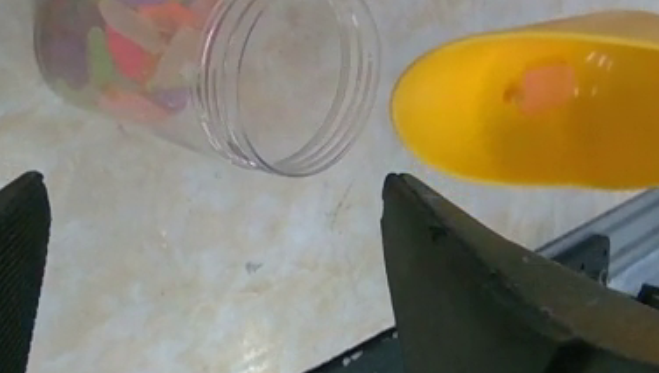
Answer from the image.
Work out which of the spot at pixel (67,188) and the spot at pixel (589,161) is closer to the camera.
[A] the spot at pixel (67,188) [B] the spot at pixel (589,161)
B
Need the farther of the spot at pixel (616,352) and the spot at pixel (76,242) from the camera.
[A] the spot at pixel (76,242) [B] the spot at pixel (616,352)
A
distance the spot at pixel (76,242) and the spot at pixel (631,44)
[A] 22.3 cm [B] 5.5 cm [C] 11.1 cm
A
